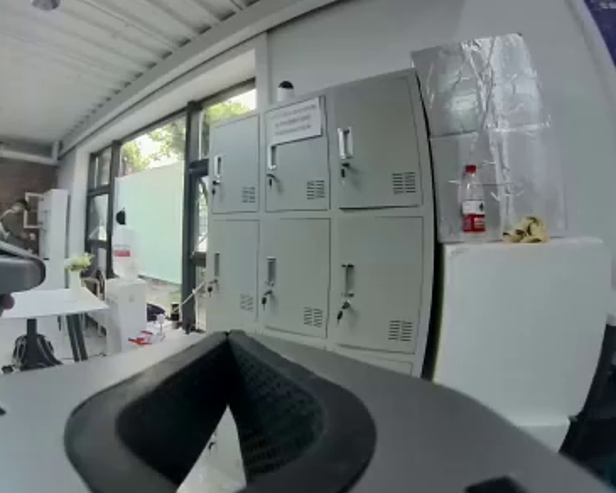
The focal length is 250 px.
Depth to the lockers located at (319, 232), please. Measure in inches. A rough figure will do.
About 36 inches from the camera.
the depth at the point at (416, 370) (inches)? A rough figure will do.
32 inches from the camera.
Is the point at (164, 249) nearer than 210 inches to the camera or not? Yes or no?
Yes
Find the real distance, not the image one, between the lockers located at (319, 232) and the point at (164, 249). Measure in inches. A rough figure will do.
84 inches
